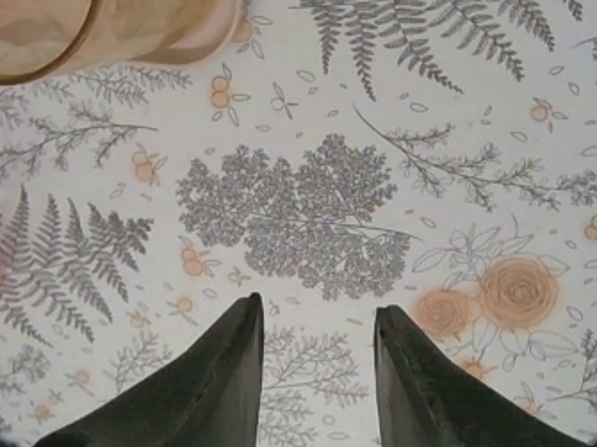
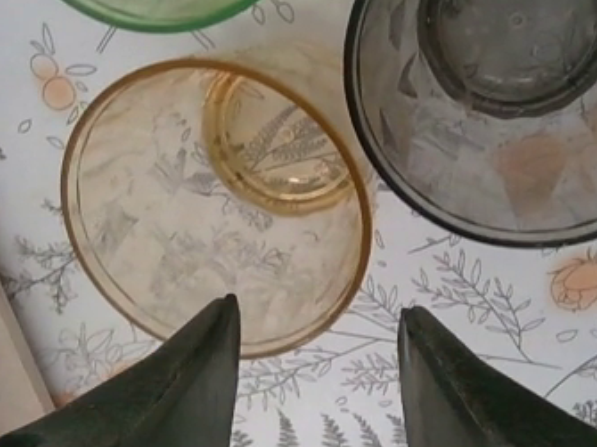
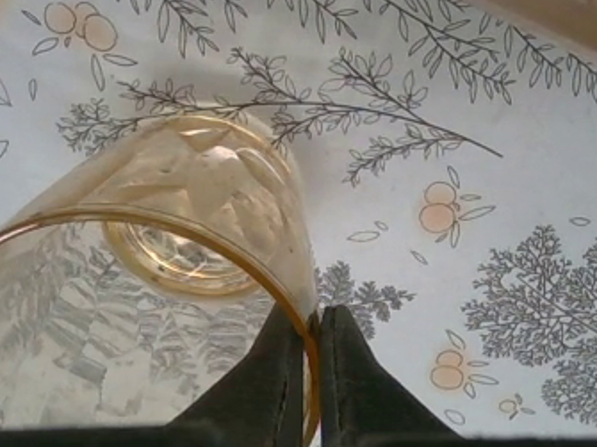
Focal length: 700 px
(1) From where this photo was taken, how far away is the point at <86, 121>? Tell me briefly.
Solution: Somewhere near 19.6 centimetres.
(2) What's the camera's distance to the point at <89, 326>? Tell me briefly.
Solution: It's about 17.4 centimetres away.
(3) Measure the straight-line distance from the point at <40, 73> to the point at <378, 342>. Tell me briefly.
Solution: Somewhere around 12.8 centimetres.
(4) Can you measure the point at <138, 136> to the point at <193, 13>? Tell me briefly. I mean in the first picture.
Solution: Approximately 8.3 centimetres.
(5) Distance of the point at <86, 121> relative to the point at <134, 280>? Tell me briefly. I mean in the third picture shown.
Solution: Roughly 4.6 centimetres.
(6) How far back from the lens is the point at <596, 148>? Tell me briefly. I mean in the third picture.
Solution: 18.8 centimetres from the camera.
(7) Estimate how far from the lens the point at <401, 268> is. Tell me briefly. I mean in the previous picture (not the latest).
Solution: Looks like 23.9 centimetres.
